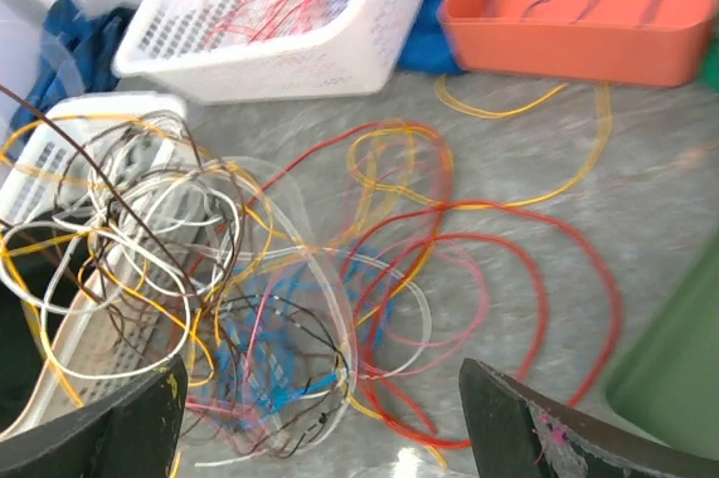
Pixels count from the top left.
Considering the green tray @ (671, 386) and the white basket @ (346, 57), the object closer to the gripper's fingertips is the green tray.
Decreasing the gripper's distance from the orange tray @ (649, 43) requires a lateral move to the right.
The way the green tray @ (671, 386) must go, vertically in the frame, to land at the orange tray @ (649, 43) is up.
